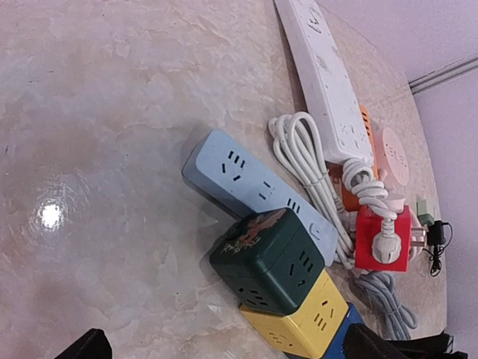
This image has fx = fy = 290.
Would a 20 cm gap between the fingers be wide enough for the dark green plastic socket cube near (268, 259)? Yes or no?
yes

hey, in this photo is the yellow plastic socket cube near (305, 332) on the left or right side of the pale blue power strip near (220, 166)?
right

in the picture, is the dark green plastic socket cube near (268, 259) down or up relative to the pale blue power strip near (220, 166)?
down

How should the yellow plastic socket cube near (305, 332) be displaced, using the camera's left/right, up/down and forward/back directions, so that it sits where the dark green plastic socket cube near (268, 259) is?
left: 3.4 cm; up: 6.3 cm; back: 2.1 cm

